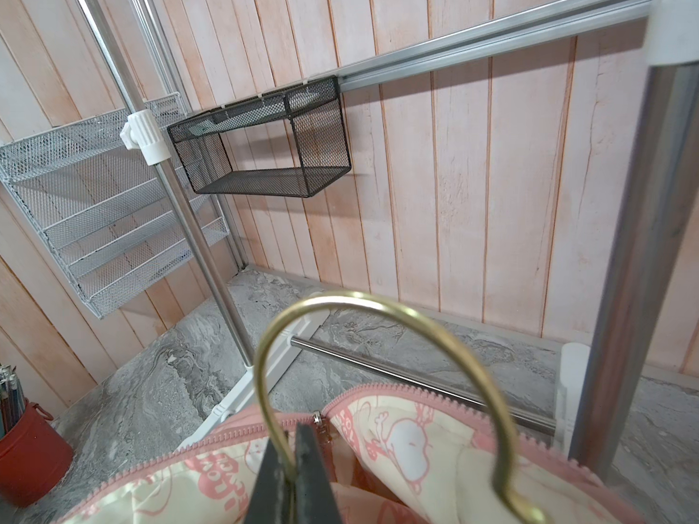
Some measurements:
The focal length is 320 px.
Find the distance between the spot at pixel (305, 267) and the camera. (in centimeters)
The depth is 76.4 cm.
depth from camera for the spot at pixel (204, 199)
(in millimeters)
Depth: 668 mm.
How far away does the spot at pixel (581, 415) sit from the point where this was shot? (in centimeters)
Somewhere near 24.4 cm.
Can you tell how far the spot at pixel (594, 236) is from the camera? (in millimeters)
The spot at pixel (594, 236) sits about 441 mm away.
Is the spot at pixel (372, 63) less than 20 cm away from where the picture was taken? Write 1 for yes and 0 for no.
0
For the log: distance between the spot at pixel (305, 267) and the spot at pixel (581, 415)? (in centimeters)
58.9 cm or so.
